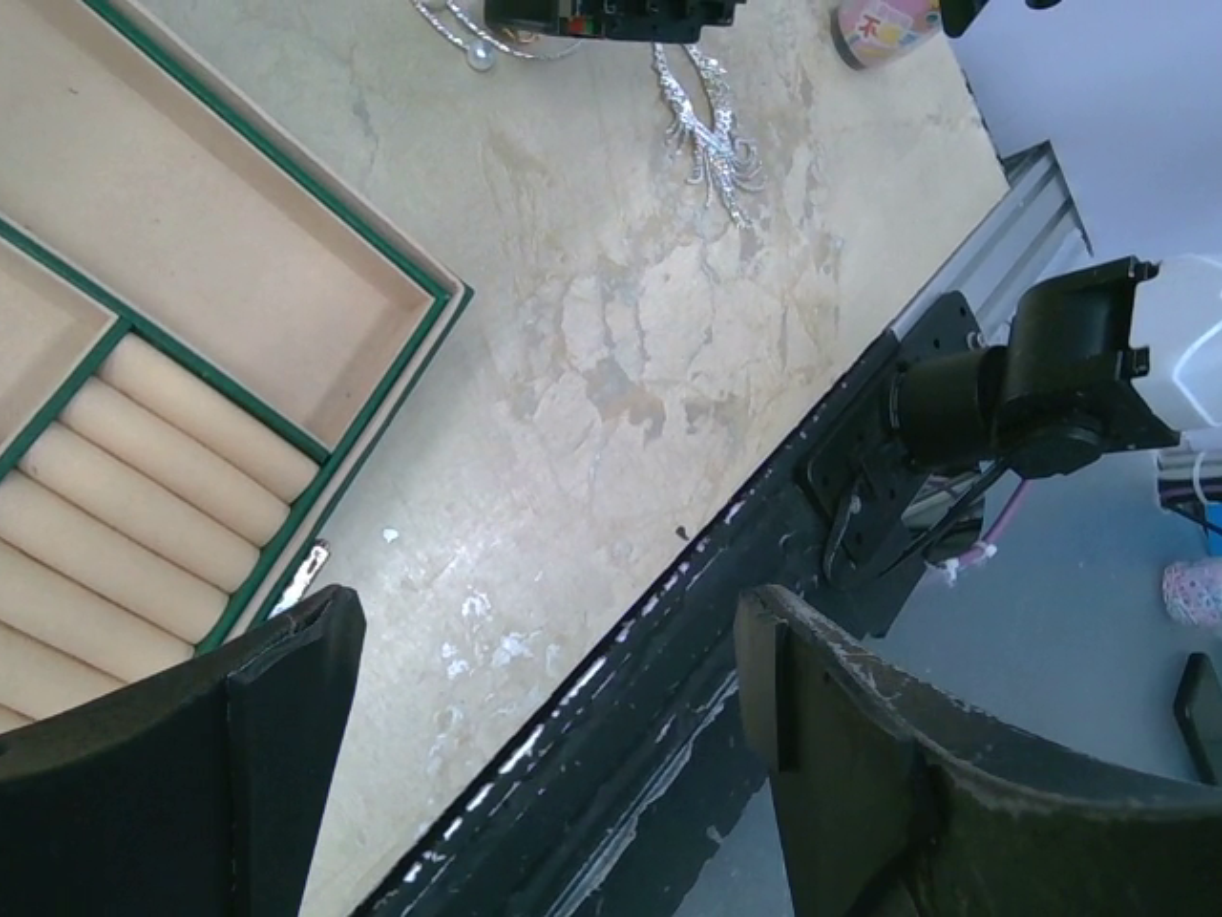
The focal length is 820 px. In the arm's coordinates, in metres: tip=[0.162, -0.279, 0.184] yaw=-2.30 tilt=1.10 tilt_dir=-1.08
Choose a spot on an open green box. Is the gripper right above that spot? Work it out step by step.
Open green box: pixel (356, 213)
Going straight down, the gripper lands at: (302, 602)
Offset right in the picture ≈ -0.008 m (measured parallel to the ground, though from here the point appears right of the landing spot)
Offset up in the picture ≈ 0.119 m
Picture right, in the arm's axes = (cos(yaw), sin(yaw)) = (cos(-2.30), sin(-2.30)) = (-0.666, -0.746)
Picture up, in the arm's axes = (-sin(yaw), cos(yaw)) = (0.746, -0.666)
Move = offset right × picture right + offset up × picture up = -0.008 × (-0.666, -0.746) + 0.119 × (0.746, -0.666) = (0.094, -0.073) m
New position = tip + move = (0.162, -0.279) + (0.094, -0.073) = (0.256, -0.352) m
Distance to move = √(0.094² + (-0.073)²) = 0.119 m
Lined up (within 0.02 m)? 0.119 ≥ 0.02, so no
